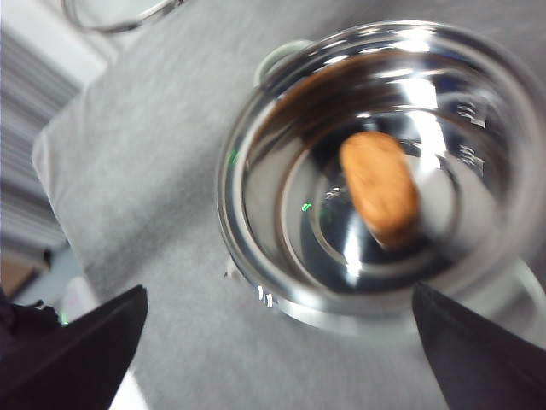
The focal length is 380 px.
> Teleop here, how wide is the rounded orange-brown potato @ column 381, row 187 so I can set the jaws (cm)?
4.9 cm.
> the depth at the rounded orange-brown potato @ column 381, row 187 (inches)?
11.6 in.
